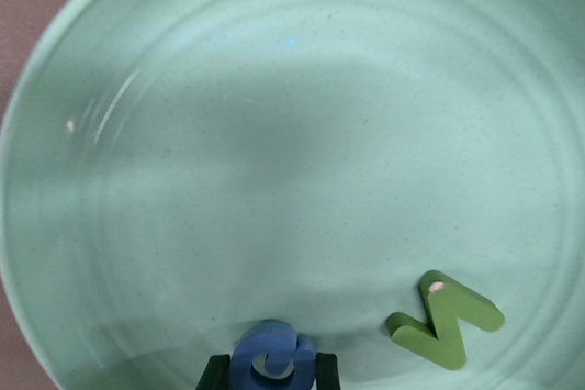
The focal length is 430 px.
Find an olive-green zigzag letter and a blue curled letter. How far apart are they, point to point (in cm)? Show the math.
Olive-green zigzag letter: at (446, 320), depth ≈ 14.7 cm
Blue curled letter: at (273, 366), depth ≈ 14.8 cm
Difference in the image plane ≈ 6.2 cm
Depth difference = 14.8 - 14.7 = 0.1 cm
Total distance = √(difference in the image plane² + depth difference²) = √(6.2² + 0.1²) = 6.2 cm
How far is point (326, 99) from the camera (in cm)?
12.8
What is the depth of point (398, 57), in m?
0.122
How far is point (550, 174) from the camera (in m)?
0.132
